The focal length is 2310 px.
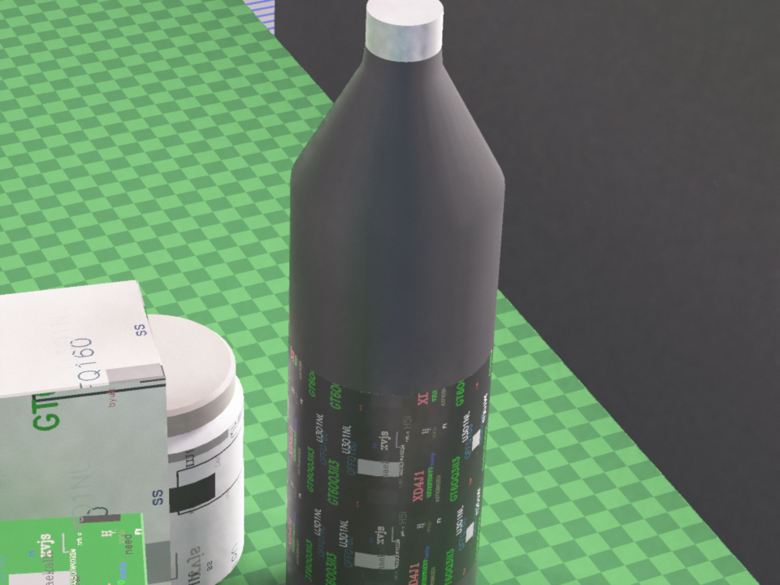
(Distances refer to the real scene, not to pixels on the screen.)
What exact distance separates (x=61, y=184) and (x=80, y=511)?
49.3 cm

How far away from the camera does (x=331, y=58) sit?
6.233 ft

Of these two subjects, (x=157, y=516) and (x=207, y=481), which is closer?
(x=157, y=516)

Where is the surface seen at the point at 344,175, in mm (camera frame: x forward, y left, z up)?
(913, 18, 46)

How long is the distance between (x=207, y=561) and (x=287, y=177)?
37.8 centimetres

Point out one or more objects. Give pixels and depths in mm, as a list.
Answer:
- bottle (392, 320): 932 mm

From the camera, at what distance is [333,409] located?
966 millimetres

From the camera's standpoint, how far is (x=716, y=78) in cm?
135.4

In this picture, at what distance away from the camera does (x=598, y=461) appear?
1171 millimetres

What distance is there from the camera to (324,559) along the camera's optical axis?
1.014 metres

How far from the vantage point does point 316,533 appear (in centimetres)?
101.0

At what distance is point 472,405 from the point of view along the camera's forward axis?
3.208ft

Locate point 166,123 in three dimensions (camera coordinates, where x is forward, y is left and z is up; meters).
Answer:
(1.436, 0.139, 0.105)

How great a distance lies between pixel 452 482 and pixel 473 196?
0.140 metres

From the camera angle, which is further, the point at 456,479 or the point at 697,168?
the point at 697,168

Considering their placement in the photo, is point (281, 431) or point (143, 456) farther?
point (281, 431)

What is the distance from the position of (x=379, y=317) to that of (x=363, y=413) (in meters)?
0.050

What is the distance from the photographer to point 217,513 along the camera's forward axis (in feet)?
3.456
